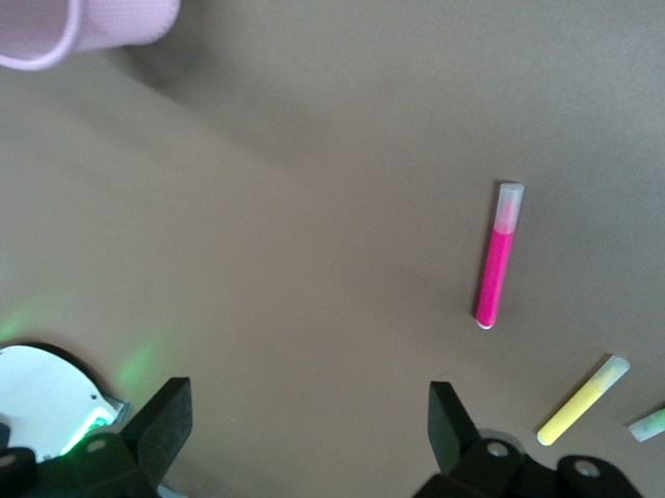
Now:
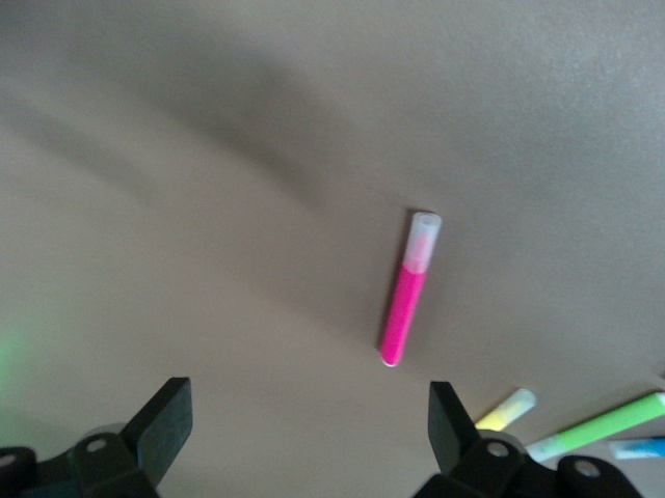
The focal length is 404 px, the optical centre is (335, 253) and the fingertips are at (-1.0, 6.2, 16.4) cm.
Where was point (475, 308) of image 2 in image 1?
[560, 268]
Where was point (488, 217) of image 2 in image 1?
[564, 182]
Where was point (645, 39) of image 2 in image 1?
out of view
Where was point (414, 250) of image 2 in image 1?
[502, 214]
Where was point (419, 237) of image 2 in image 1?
[506, 202]
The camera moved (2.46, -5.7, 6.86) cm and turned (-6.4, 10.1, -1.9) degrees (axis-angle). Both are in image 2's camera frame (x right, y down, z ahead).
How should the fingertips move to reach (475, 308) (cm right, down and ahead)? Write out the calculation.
Match in image 1: (560, 268)
Lens distortion: small
Corrected for the turn = (560, 268) rotated by (6.4, -10.1, 1.9) degrees = (475, 229)
Disparity in y = 229 - 308 = -79 px
Pixels from centre = 229 - 253 = -24 px
Depth = (focal length · move down - pixels from centre · move ahead) / disparity = (404 · (-5.7) - (-24) · 6.86) / (-79) = (-2302.8 - (-164.64)) / (-79) = -2138.16 / (-79) = 27.1 cm
Right of the camera = (x - centre x) · depth / focal length = (475 - 335) · 27.1 / 404 = 9.4 cm
Down from the camera = (y - centre y) · depth / focal length = (308 - 253) · 27.1 / 404 = 3.7 cm
Offset = (right, down, depth) - fingertips = (9.4, 3.7, 27.1) - (-1.0, 6.2, 16.4) = (10.4, -2.5, 10.7) cm
Between the fingers? no
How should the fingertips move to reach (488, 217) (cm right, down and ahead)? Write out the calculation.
Match in image 1: (564, 182)
Lens distortion: small
Corrected for the turn = (564, 182) rotated by (6.4, -10.1, 1.9) degrees = (485, 148)
Disparity in y = 148 - 217 = -69 px
Pixels from centre = 148 - 253 = -105 px
Depth = (focal length · move down - pixels from centre · move ahead) / disparity = (404 · (-5.7) - (-105) · 6.86) / (-69) = (-2302.8 - (-720.3)) / (-69) = -1582.5 / (-69) = 22.9 cm
Right of the camera = (x - centre x) · depth / focal length = (488 - 335) · 22.9 / 404 = 8.7 cm
Down from the camera = (y - centre y) · depth / focal length = (217 - 253) · 22.9 / 404 = -2.0 cm
Offset = (right, down, depth) - fingertips = (8.7, -2.0, 22.9) - (-1.0, 6.2, 16.4) = (9.7, -8.2, 6.5) cm
Between the fingers? no
